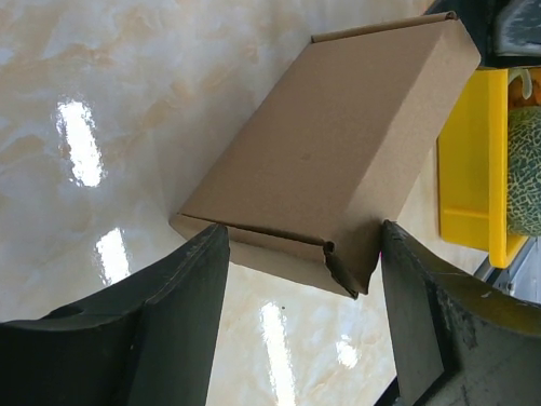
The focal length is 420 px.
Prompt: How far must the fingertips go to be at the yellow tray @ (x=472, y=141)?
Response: 26.0 cm

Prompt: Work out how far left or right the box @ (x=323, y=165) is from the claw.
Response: 0.8 cm to the right

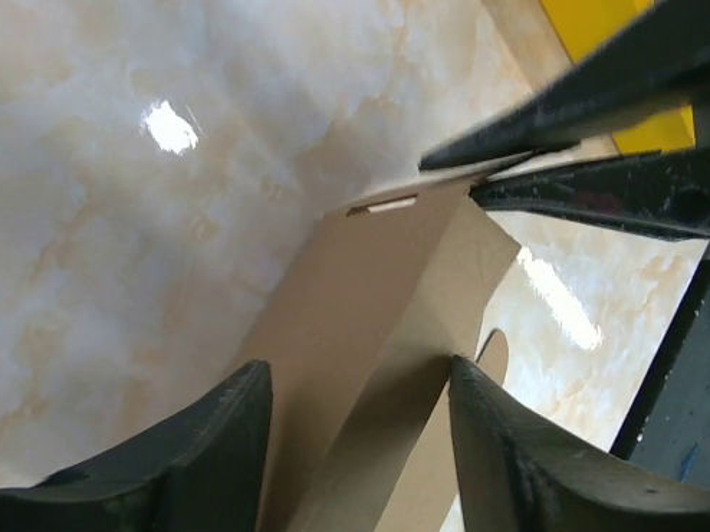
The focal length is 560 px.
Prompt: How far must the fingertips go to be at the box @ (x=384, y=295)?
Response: 2.2 cm

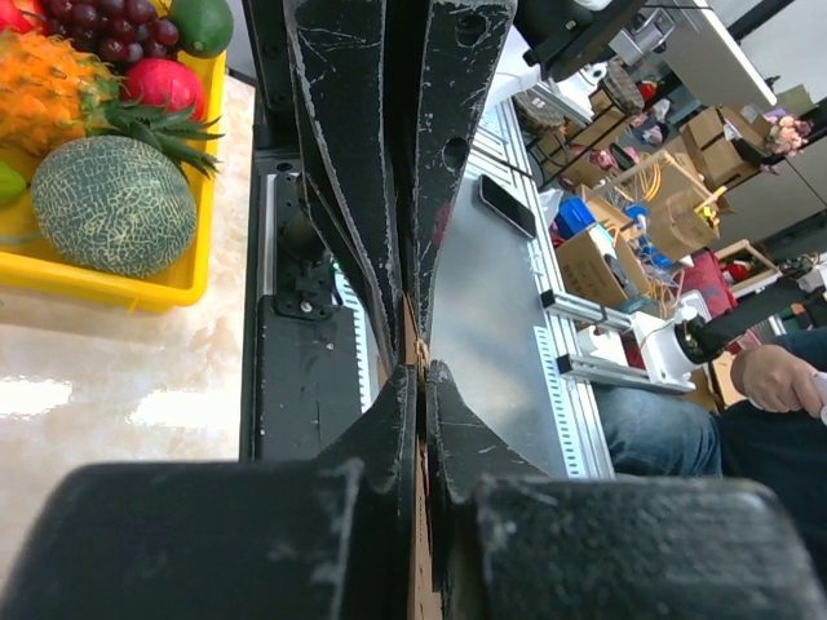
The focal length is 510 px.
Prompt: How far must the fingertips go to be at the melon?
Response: 33.2 cm

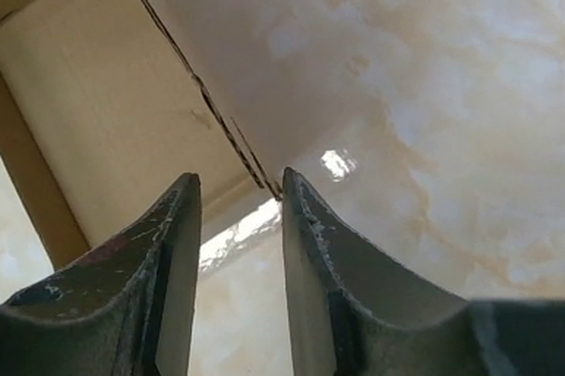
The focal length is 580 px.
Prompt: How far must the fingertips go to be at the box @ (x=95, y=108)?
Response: 11.4 cm

